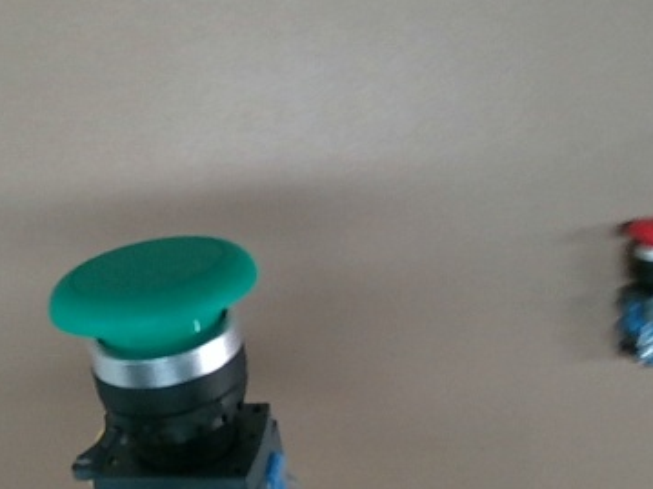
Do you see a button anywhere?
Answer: Yes
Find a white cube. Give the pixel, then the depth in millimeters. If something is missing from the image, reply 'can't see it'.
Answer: can't see it
